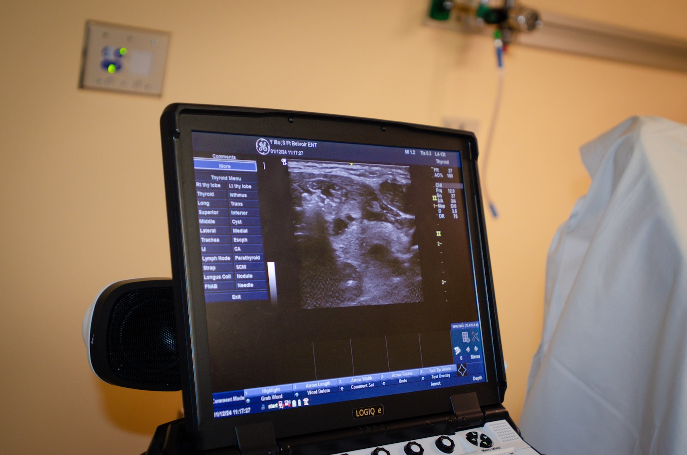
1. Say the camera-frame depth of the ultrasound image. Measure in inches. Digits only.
21.1
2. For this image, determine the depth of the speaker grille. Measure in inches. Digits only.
20.0
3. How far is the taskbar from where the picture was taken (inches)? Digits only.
19.7
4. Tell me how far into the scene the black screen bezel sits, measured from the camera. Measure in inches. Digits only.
18.4
